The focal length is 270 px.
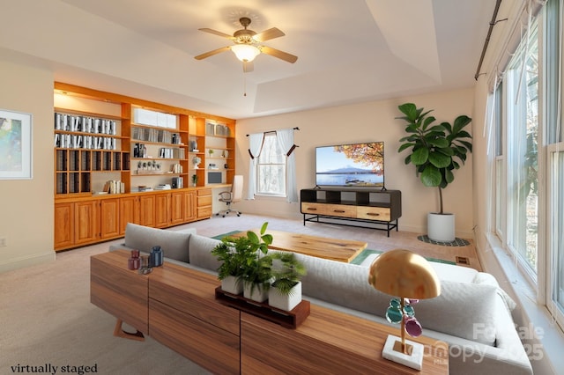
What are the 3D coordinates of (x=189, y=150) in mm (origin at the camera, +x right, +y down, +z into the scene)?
(-2170, -862, 6375)

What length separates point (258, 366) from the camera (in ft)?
3.61

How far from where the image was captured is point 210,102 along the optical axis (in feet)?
18.1

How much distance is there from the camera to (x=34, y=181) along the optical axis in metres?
3.61

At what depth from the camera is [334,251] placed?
2871 mm

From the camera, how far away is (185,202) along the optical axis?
6039 mm

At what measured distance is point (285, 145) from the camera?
6719 mm

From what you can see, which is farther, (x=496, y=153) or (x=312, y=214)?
(x=312, y=214)

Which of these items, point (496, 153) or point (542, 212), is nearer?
point (542, 212)

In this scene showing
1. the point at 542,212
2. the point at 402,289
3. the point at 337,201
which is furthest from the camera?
the point at 337,201

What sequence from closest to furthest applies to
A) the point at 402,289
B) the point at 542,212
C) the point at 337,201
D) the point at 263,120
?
the point at 402,289
the point at 542,212
the point at 337,201
the point at 263,120

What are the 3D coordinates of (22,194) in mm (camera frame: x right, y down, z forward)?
(-3362, 86, 3504)

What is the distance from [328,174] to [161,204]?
3.55 metres

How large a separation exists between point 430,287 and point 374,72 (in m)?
4.77

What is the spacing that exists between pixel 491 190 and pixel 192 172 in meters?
5.90

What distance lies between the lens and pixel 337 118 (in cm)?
593

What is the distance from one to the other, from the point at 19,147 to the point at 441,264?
4.96 m

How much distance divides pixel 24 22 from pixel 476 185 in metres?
6.22

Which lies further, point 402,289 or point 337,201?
point 337,201

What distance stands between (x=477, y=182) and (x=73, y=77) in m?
6.13

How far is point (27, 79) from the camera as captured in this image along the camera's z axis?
137 inches

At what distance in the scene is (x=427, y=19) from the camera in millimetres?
2590

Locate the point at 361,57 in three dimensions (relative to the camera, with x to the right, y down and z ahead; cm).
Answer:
(132, -215, 447)
